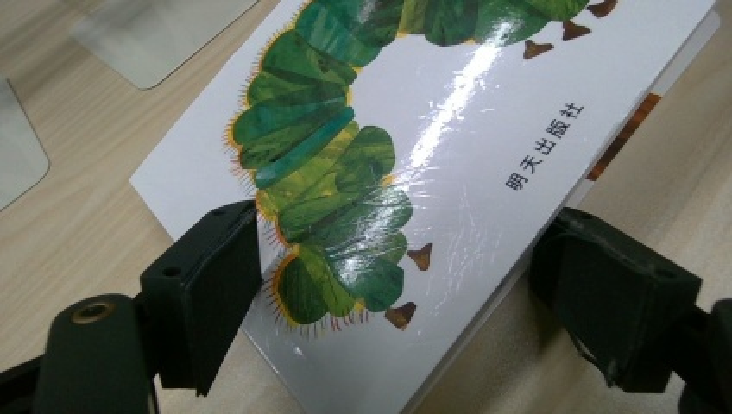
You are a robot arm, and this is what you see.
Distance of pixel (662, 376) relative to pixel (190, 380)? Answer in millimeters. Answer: 81 millimeters
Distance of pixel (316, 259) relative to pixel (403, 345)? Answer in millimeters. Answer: 28 millimeters
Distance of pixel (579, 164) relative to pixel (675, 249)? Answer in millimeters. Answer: 49 millimeters
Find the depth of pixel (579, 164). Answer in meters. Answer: 0.079 meters
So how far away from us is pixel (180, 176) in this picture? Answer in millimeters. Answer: 125 millimeters
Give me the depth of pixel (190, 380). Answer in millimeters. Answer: 65 millimeters
